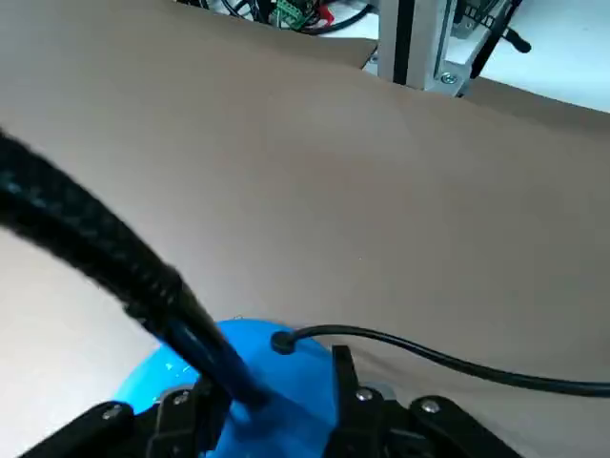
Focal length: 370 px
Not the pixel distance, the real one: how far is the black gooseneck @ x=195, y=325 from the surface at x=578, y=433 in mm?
179 mm.
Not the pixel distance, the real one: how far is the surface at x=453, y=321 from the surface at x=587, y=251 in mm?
86 mm.
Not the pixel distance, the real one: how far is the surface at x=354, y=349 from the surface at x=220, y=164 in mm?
162 mm.
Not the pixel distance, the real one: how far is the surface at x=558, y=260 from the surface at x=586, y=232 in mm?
26 mm.
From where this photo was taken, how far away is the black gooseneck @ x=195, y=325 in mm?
76 mm.
